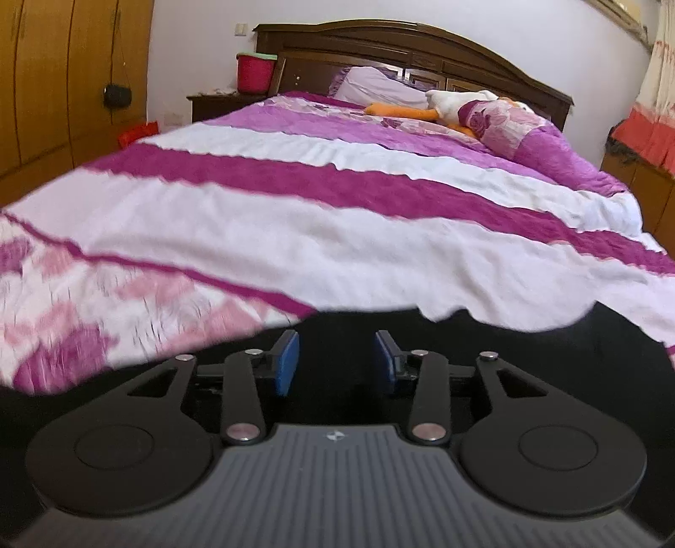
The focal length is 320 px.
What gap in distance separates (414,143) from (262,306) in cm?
77.5

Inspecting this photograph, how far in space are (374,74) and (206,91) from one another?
1.103m

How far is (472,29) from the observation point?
1441 mm

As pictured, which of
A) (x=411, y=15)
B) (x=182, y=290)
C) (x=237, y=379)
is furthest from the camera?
(x=411, y=15)

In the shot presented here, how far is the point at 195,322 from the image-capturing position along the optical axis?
0.669 ft

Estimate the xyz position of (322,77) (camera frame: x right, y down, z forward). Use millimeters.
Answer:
(-83, -1097, 1619)

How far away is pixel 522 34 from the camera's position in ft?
4.504

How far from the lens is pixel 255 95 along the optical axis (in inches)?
63.89

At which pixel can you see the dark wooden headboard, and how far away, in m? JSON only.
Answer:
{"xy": [413, 54], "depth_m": 1.571}

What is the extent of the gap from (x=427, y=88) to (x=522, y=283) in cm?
171.5

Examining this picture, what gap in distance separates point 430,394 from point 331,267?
0.690 ft

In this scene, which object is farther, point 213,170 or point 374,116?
point 374,116

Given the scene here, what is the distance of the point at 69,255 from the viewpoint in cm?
24.0

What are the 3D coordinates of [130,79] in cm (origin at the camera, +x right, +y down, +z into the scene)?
(-147.5, -133.1, 161.0)

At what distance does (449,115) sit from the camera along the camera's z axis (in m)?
1.221

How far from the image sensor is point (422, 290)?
0.275m

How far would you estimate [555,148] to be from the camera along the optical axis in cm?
78.8
